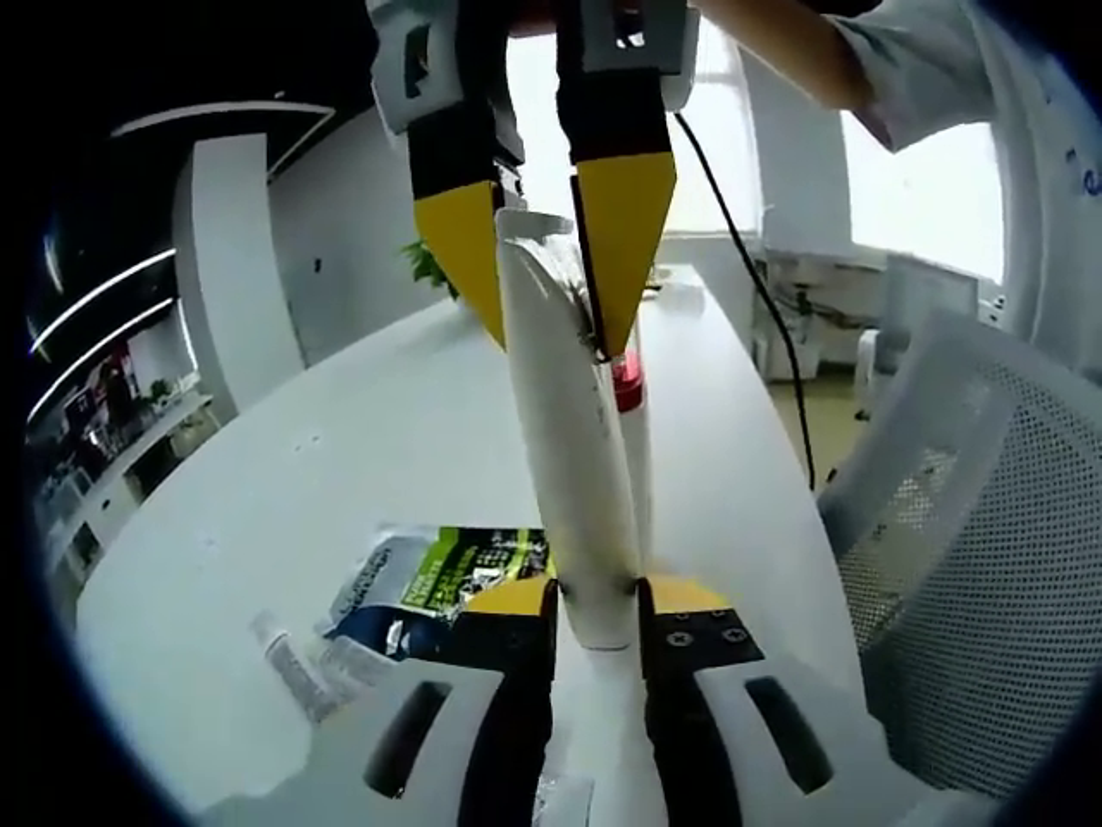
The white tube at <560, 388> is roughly 0.024 m across.
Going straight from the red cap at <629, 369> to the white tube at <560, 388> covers 0.061 m.
